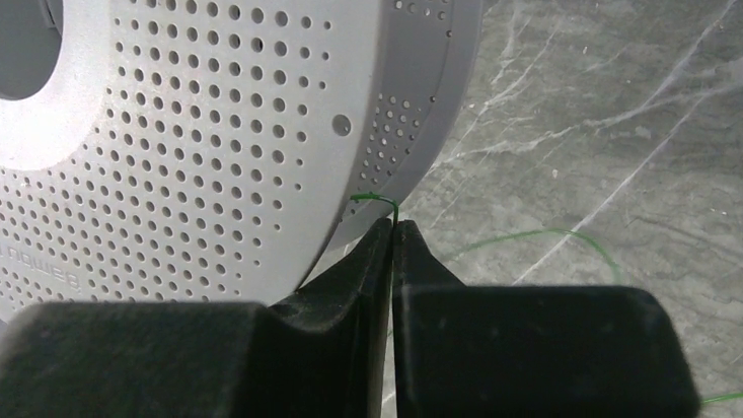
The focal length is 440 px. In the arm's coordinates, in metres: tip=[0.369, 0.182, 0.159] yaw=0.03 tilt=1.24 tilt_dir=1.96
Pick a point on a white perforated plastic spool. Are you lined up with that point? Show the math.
White perforated plastic spool: pixel (166, 168)
Where the gripper would land if lowered straight down: (395, 227)
Error right in the picture ≈ -0.014 m
Error up in the picture ≈ 0.012 m
Picture right, in the arm's axes = (cos(yaw), sin(yaw)) = (cos(0.03), sin(0.03)) = (1.000, 0.030)
Picture up, in the arm's axes = (-sin(yaw), cos(yaw)) = (-0.030, 1.000)
Move = error right × picture right + error up × picture up = -0.014 × (1.000, 0.030) + 0.012 × (-0.030, 1.000) = (-0.014, 0.012) m
Goal = tip + move = (0.369, 0.182) + (-0.014, 0.012) = (0.355, 0.194) m
Length of the move = √((-0.014)² + 0.012²) = 0.018 m
Lined up (within 0.02 m)? 0.018 < 0.02, so yes
